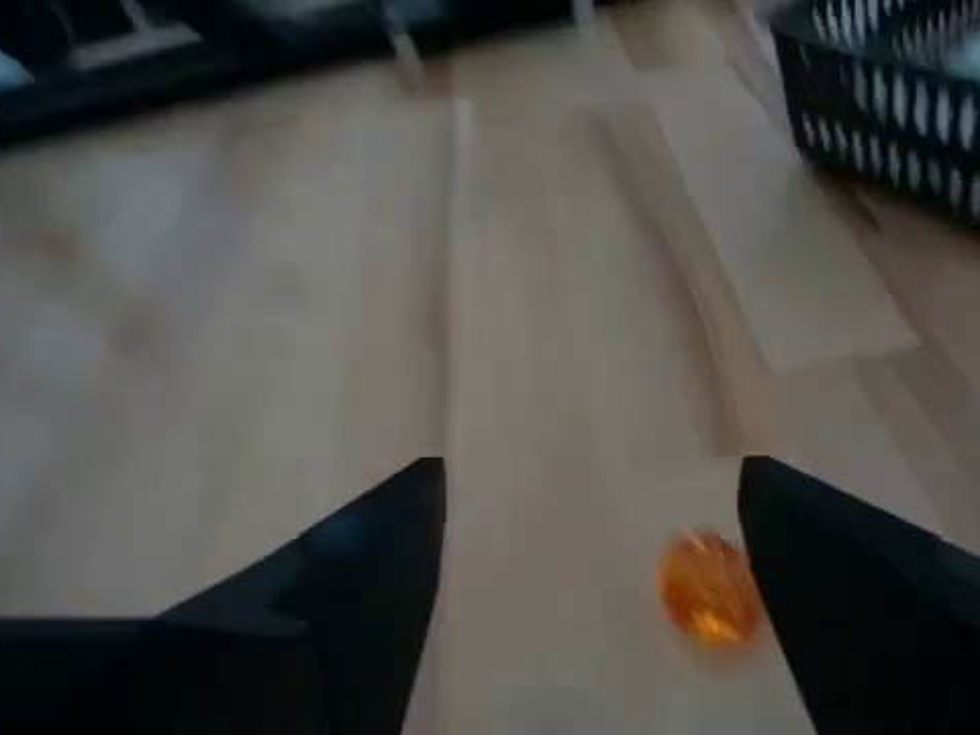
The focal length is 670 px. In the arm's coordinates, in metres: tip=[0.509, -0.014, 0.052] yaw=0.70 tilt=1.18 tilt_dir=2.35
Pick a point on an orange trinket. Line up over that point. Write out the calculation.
Orange trinket: pixel (709, 584)
Spot straight below the gripper: (624, 629)
Offset right in the image ≈ 0.020 m
Offset up in the image ≈ 0.008 m
Image right, in the arm's axes = (cos(yaw), sin(yaw)) = (cos(0.70), sin(0.70)) = (0.765, 0.644)
Image up, in the arm's axes = (-sin(yaw), cos(yaw)) = (-0.644, 0.765)
Move = offset right · image right + offset up · image up = 0.020 · (0.765, 0.644) + 0.008 · (-0.644, 0.765) = (0.010, 0.019) m
Goal = tip + move = (0.509, -0.014) + (0.010, 0.019) = (0.519, 0.005) m
Distance to move = √(0.010² + 0.019²) = 0.021 m
Lined up to begin with (within 0.02 m)? 0.021 ≥ 0.02, so no
